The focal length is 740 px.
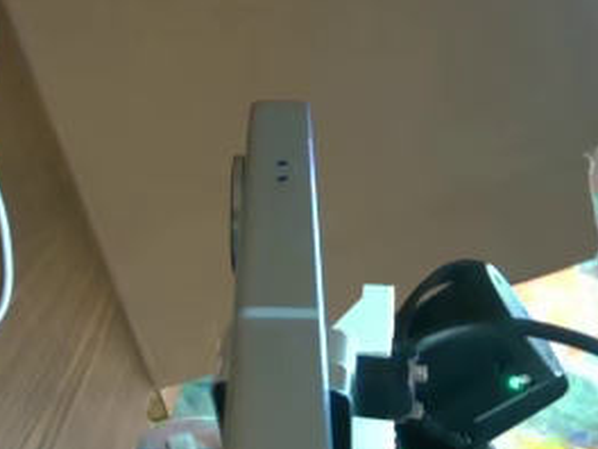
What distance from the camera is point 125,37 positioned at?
2.932 feet

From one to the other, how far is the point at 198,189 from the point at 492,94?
0.394 metres

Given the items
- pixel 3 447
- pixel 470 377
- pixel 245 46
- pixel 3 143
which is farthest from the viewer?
pixel 245 46

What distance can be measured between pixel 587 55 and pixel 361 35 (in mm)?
285

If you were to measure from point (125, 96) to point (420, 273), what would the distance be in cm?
45.5

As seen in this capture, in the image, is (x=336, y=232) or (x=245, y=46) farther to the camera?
(x=336, y=232)

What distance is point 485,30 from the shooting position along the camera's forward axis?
90.9cm

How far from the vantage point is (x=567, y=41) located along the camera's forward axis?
0.919m

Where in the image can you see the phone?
(275, 352)

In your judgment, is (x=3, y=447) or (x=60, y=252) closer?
(x=3, y=447)

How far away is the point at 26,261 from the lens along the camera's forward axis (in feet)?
2.395

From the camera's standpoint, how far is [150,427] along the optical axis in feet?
3.205

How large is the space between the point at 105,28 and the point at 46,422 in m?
0.474

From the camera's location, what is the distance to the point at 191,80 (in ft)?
2.994

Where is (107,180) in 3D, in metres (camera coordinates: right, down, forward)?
(-0.249, -0.057, 0.948)

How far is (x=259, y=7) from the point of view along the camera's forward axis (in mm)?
889

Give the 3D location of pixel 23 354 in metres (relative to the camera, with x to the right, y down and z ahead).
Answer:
(-0.255, 0.121, 0.669)

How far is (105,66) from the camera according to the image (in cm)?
90.3
